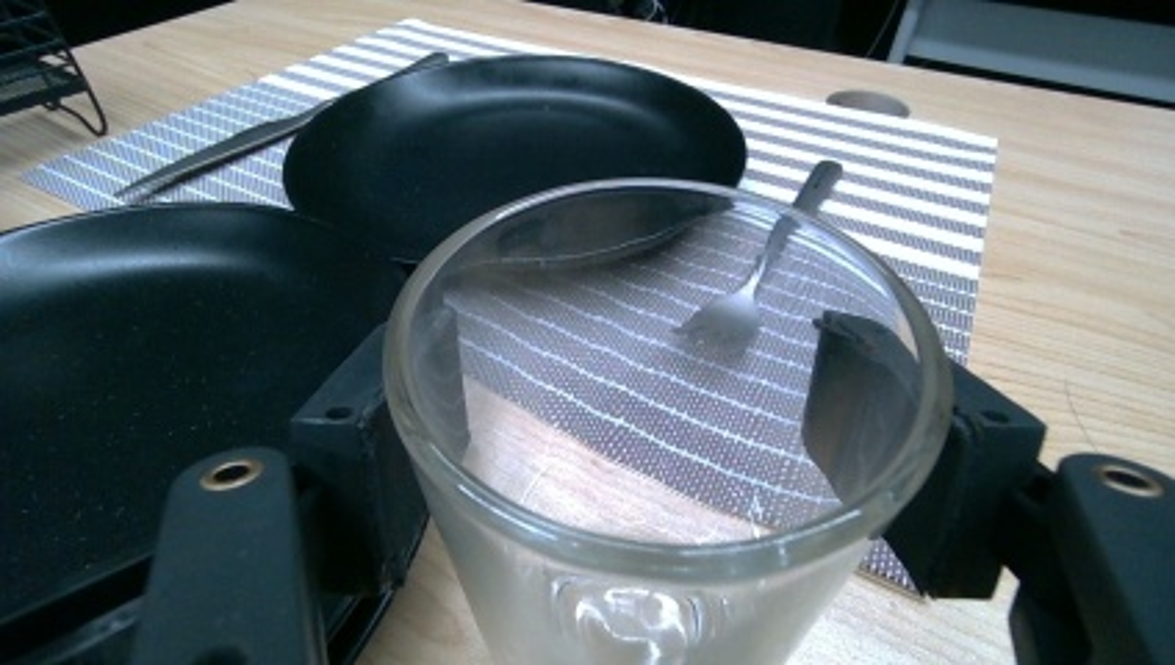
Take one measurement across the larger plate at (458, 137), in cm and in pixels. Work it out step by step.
Real size ≈ 21.0 cm
Opposite edges: (288, 198), (706, 96)
Apparent size = √((706 − 288)² + (198 − 96)²) = 430 px
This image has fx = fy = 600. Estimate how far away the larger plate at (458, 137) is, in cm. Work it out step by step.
Distance from the camera = focal length × real size ÷ apparent size = 600 × 21.0 ÷ 430 = 29.3 cm
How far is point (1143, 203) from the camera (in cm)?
29.2
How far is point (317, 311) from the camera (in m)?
0.20
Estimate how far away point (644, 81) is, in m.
0.34
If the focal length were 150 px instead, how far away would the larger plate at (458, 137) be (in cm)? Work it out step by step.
Distance from the camera = focal length × real size ÷ apparent size = 150 × 21.0 ÷ 430 = 7.3 cm
